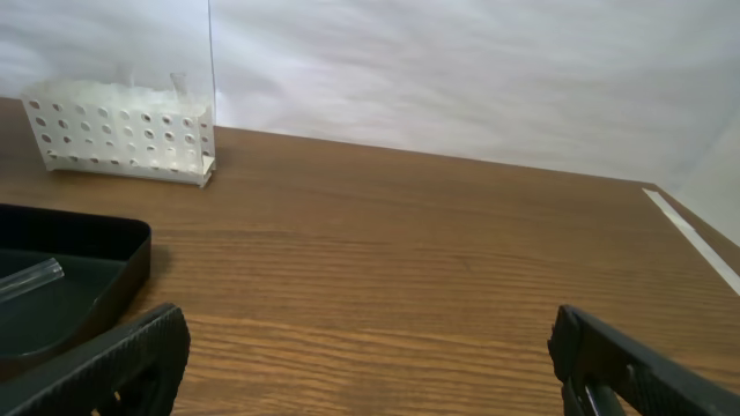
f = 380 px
In this image, is the translucent white perforated rack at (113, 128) less than 200mm from the tips of the fingers?
A) Yes
B) No
Answer:
B
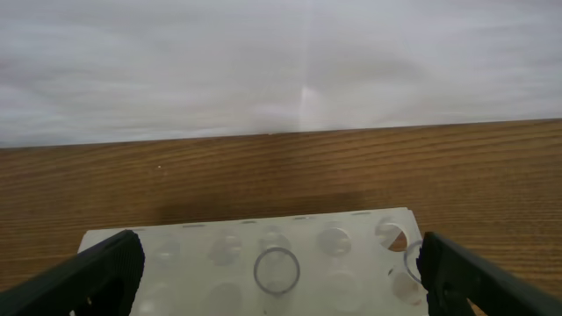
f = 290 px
In this image, is the translucent white perforated rack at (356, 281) less than 100mm from the tips of the fingers?
A) No
B) Yes
Answer:
B
